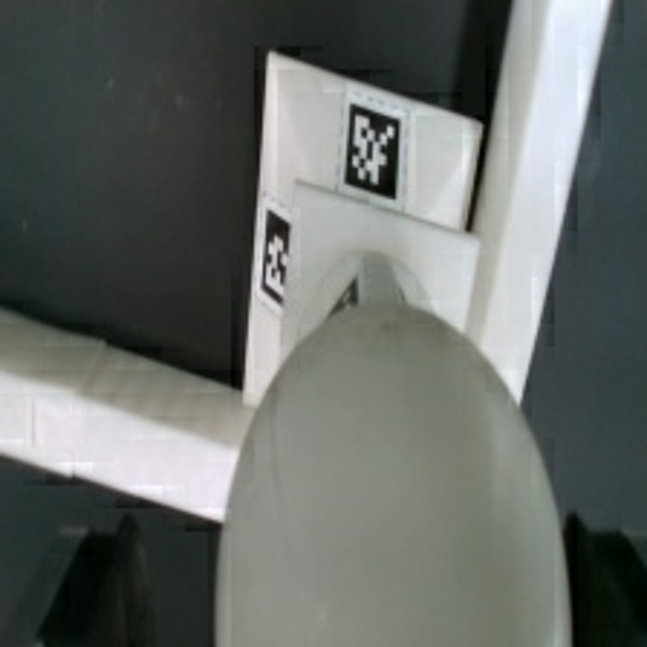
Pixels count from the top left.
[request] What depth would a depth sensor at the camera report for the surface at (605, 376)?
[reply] 0.220 m
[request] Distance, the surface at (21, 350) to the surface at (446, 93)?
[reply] 0.185 m
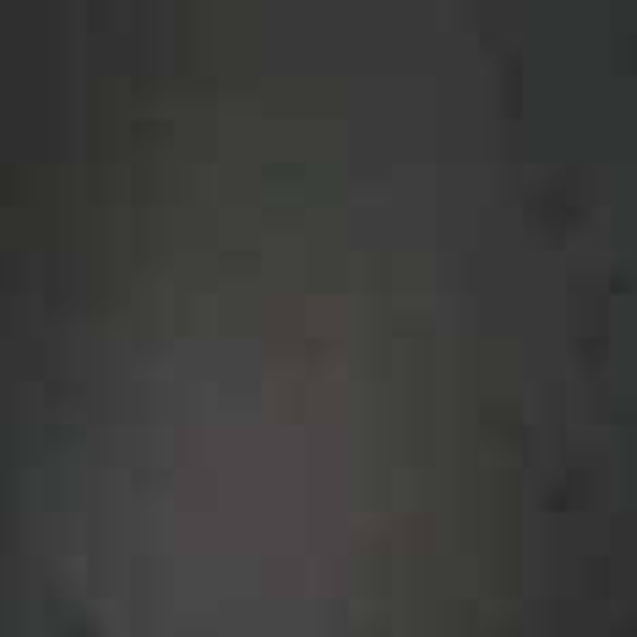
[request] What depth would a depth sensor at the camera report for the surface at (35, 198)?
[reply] 0.254 m
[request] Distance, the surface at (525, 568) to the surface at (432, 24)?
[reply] 0.101 m
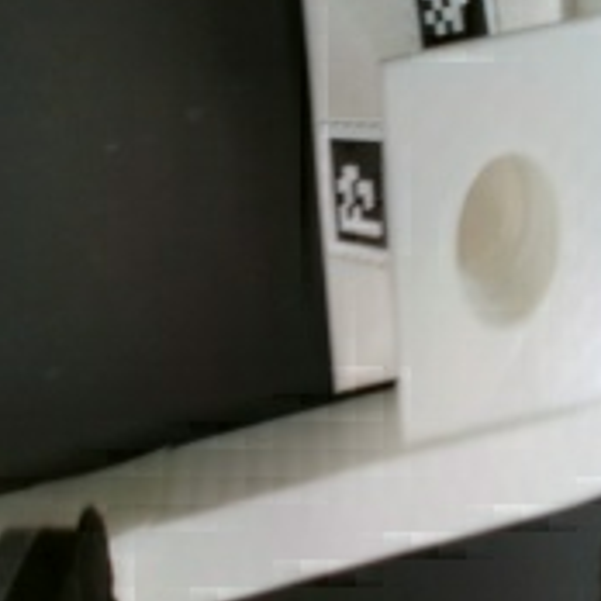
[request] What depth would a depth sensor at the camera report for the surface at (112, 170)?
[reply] 0.182 m
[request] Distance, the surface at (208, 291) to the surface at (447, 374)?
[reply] 0.089 m
